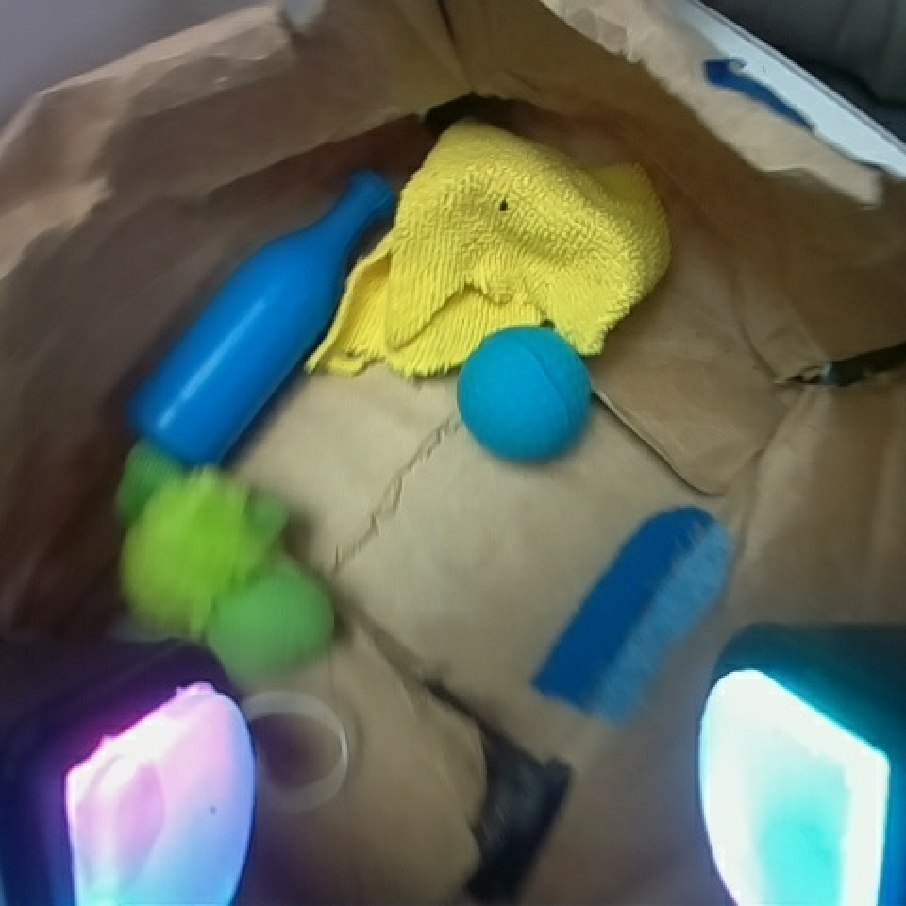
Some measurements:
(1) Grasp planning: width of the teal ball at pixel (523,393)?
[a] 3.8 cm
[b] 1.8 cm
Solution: a
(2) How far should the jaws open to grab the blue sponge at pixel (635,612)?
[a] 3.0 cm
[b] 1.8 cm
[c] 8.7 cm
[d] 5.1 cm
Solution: a
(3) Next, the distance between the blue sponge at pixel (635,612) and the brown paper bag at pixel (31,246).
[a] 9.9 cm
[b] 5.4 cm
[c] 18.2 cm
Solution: c
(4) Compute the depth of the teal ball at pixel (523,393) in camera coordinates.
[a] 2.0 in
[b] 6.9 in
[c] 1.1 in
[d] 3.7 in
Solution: b
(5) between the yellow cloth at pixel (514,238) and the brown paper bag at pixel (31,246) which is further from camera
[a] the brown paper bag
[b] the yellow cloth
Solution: b
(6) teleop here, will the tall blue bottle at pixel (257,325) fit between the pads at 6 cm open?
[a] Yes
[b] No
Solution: a
